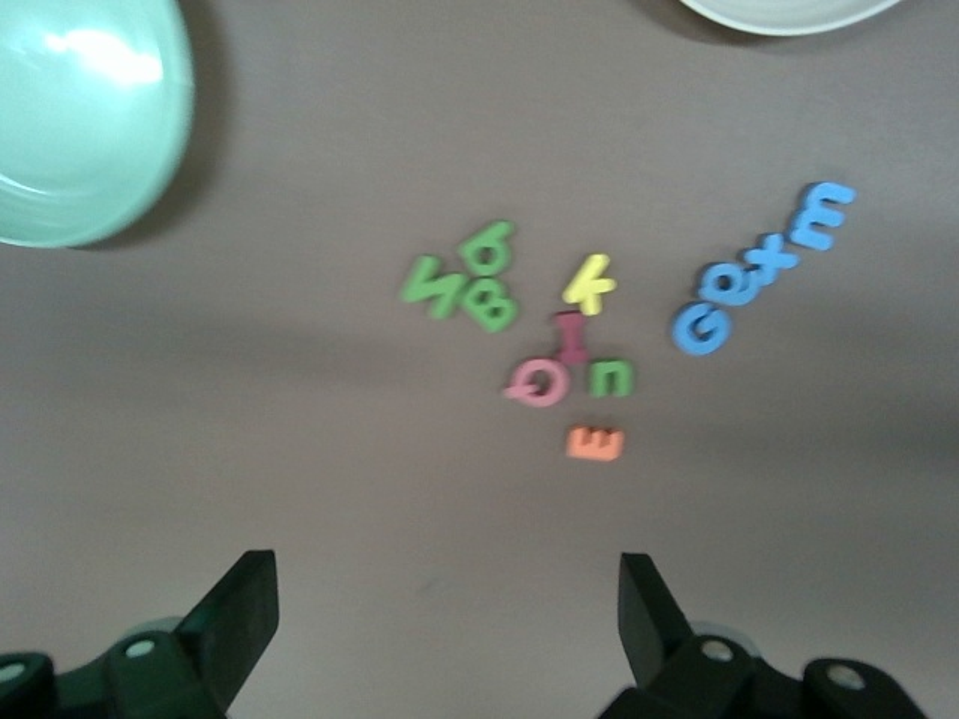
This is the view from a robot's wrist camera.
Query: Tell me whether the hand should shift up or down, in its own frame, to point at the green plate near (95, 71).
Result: Move the gripper up.
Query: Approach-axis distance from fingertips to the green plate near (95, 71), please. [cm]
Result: Something like 17.4 cm.
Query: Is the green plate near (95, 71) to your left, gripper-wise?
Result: Yes
